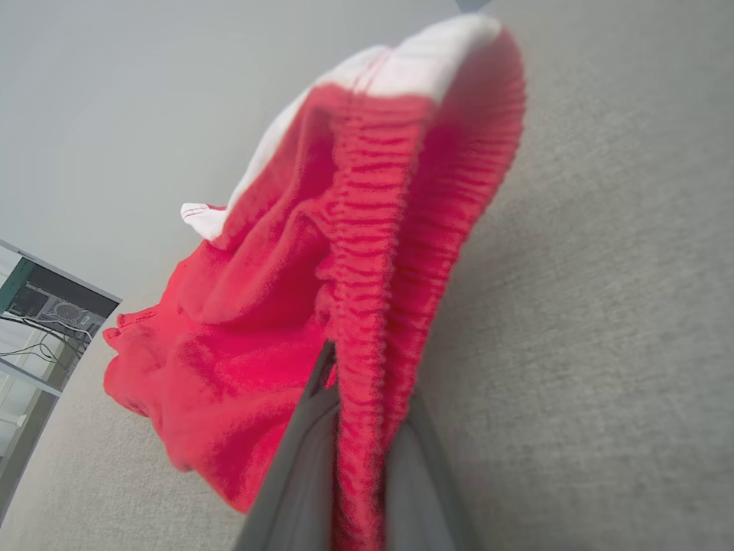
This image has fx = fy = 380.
(1) what depth is the garment at (296, 306) at
(A) 28.1 centimetres (B) 13.2 centimetres (C) 2.9 centimetres (D) 6.2 centimetres
Solution: B
(2) what depth is the point at (540, 346) at
(A) 41.3 centimetres (B) 9.7 centimetres (C) 20.0 centimetres
Solution: B
(3) what depth is the point at (156, 188) at
(A) 316.3 centimetres (B) 34.8 centimetres (C) 151.6 centimetres (D) 72.6 centimetres
Solution: D
(4) what depth is the point at (241, 114) at
(A) 38.6 centimetres (B) 62.4 centimetres
Solution: B
